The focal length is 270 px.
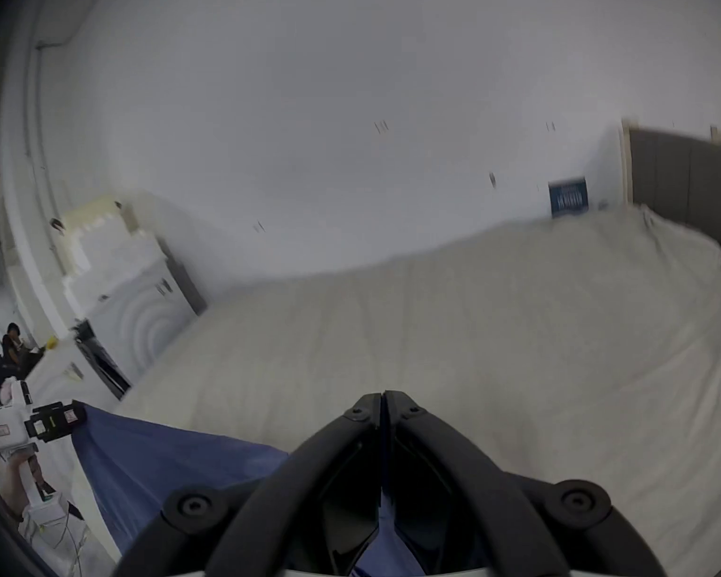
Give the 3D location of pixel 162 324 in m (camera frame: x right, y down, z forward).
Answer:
(-1.004, 0.188, 1.123)

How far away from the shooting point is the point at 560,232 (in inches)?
26.68

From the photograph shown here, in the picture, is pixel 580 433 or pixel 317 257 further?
pixel 317 257

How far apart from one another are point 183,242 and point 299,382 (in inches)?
46.83

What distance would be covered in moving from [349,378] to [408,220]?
666 mm

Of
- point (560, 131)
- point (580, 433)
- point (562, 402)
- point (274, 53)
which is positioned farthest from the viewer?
point (274, 53)

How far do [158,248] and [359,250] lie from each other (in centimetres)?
113.8

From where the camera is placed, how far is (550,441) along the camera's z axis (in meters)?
0.27

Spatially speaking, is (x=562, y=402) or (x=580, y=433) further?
(x=562, y=402)

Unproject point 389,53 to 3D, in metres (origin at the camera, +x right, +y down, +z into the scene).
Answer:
(0.076, -0.802, 0.680)

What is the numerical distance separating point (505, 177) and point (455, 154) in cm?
20.5

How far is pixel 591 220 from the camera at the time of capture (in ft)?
2.13

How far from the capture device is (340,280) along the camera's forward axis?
0.98 m

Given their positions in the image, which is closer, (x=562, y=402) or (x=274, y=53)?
(x=562, y=402)

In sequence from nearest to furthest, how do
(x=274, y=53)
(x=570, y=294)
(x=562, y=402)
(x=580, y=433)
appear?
(x=580, y=433) < (x=562, y=402) < (x=570, y=294) < (x=274, y=53)

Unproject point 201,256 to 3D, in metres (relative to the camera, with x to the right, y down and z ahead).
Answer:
(-0.864, -0.165, 1.292)

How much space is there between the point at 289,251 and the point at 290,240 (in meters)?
0.06

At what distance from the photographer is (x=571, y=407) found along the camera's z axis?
11.25 inches

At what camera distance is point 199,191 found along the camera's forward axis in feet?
3.60

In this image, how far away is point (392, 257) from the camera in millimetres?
1067

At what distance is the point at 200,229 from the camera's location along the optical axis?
47.49 inches

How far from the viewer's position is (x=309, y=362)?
2.034 ft

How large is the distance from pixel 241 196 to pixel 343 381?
0.94 meters
